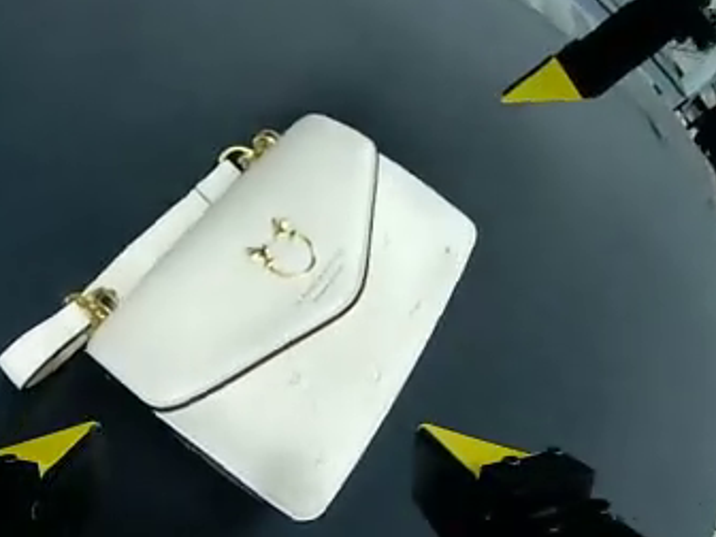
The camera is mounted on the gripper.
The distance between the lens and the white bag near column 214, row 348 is 19.4 cm.
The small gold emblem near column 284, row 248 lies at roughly 22.6 cm from the camera.
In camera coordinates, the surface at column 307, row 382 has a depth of 21.0 cm.
